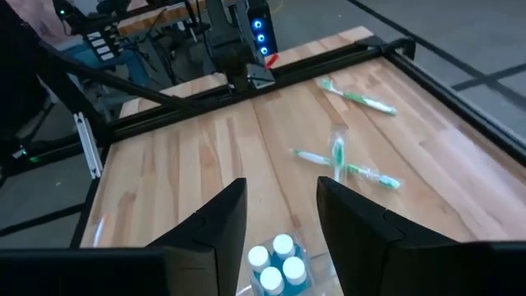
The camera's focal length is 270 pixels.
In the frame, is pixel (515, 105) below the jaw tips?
no
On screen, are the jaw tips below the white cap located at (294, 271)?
no
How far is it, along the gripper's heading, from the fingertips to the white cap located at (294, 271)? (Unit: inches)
approx. 4.3 in
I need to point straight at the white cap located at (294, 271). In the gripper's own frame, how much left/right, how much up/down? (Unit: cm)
right by 2.2 cm and down by 15.6 cm
